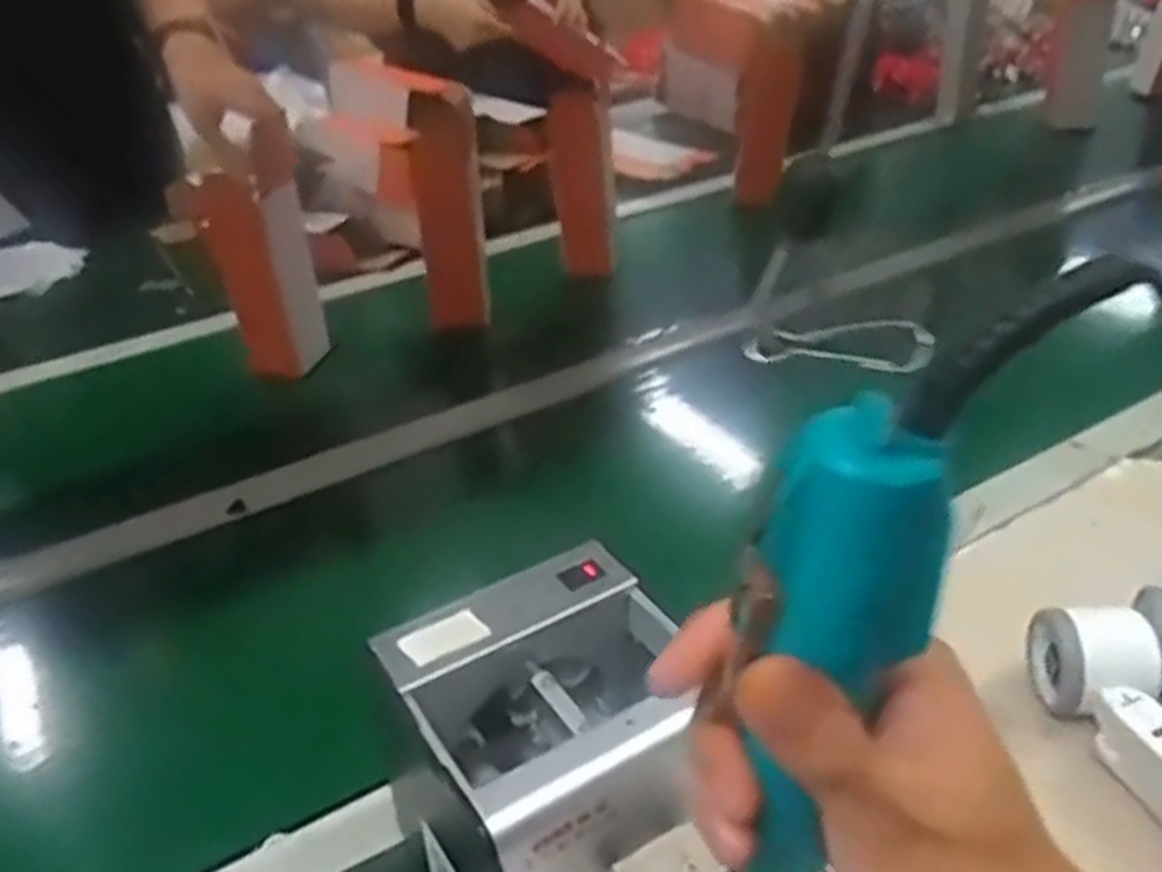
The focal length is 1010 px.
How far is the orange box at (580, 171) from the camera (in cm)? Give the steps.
Edges: (574, 88), (588, 277)
True span ~ 20.2 cm
Span in pixels = sqrt((588 - 574)**2 + (277 - 88)**2) = 190 px
Distance from the camera = focal length * true span / span in pixels = 1010 * 20.2 / 190 = 107.4 cm
